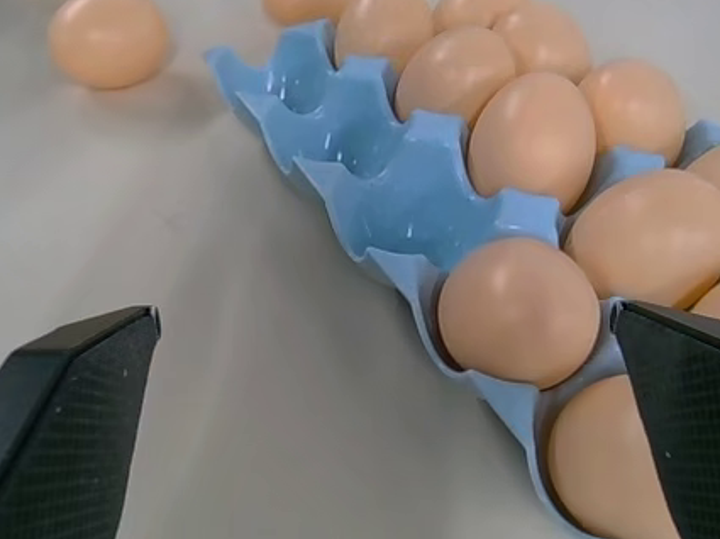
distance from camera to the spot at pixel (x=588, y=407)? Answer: 0.153 m
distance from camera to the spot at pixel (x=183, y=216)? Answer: 0.233 m
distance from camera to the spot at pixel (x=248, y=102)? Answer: 0.231 m
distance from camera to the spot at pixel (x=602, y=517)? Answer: 0.145 m
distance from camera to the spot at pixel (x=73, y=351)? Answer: 0.072 m
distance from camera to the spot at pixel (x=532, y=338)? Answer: 0.164 m
